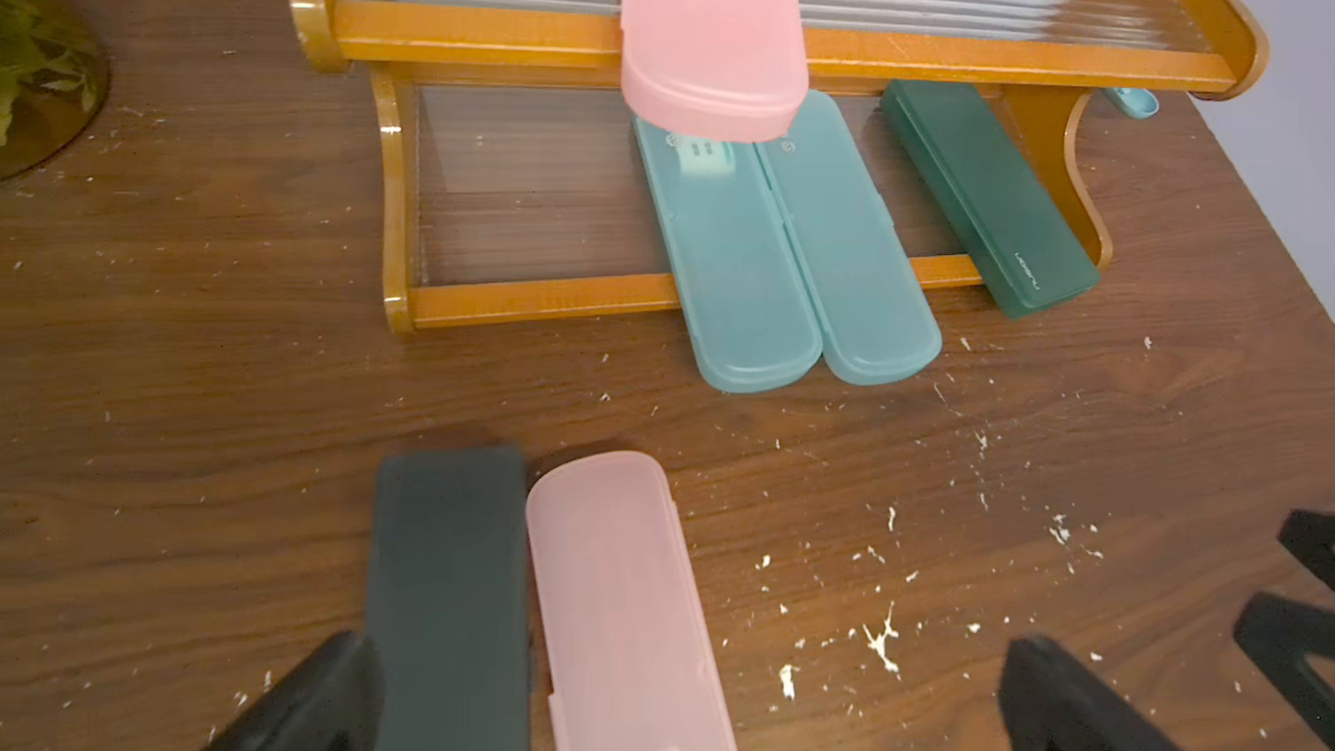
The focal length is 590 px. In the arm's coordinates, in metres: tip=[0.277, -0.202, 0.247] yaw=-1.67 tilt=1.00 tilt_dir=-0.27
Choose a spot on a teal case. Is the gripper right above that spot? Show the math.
Teal case: at (859, 277)
Going straight down, the gripper lands at: (592, 652)
Offset right in the image ~ 0.145 m
Offset up in the image ~ 0.194 m
Image right, in the arm's axes = (cos(yaw), sin(yaw)) = (cos(-1.67), sin(-1.67)) = (-0.099, -0.995)
Image up, in the arm's axes = (-sin(yaw), cos(yaw)) = (0.995, -0.099)
Move = offset right * image right + offset up * image up = 0.145 * (-0.099, -0.995) + 0.194 * (0.995, -0.099) = (0.179, -0.163) m
New position = tip + move = (0.277, -0.202) + (0.179, -0.163) = (0.456, -0.365) m
Distance to move = sqrt(0.179**2 + (-0.163)**2) = 0.242 m
Lined up (within 0.02 m)? 0.242 >= 0.02, so no
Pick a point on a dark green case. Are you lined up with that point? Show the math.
Dark green case: at (1036, 266)
Going straight down, the gripper lands at: (592, 652)
Offset right in the image ~ 0.278 m
Offset up in the image ~ 0.218 m
Image right, in the arm's axes = (cos(yaw), sin(yaw)) = (cos(-1.67), sin(-1.67)) = (-0.099, -0.995)
Image up, in the arm's axes = (-sin(yaw), cos(yaw)) = (0.995, -0.099)
Move = offset right * image right + offset up * image up = 0.278 * (-0.099, -0.995) + 0.218 * (0.995, -0.099) = (0.189, -0.298) m
New position = tip + move = (0.277, -0.202) + (0.189, -0.298) = (0.466, -0.500) m
Distance to move = sqrt(0.189**2 + (-0.298)**2) = 0.353 m
Lined up (within 0.02 m)? 0.353 >= 0.02, so no
